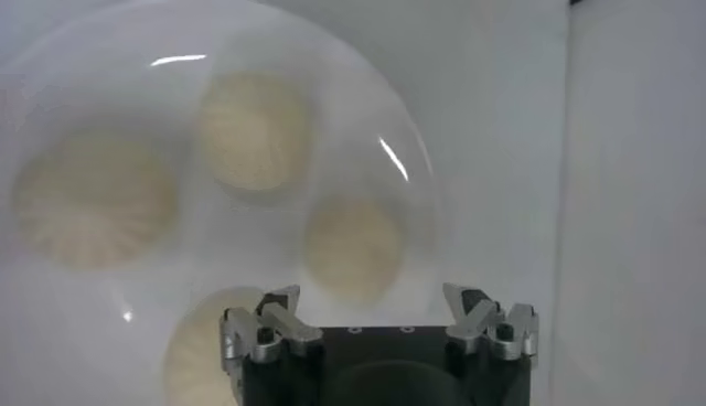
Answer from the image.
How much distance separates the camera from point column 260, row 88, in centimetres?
Around 26 cm.
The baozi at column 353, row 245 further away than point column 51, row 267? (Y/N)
Y.
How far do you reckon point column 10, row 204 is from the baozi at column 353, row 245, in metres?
Around 0.22 m.
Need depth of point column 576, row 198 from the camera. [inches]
Around 15 in.
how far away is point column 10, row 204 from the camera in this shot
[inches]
Around 8 in.
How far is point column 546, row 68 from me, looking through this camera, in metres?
Around 0.39 m.
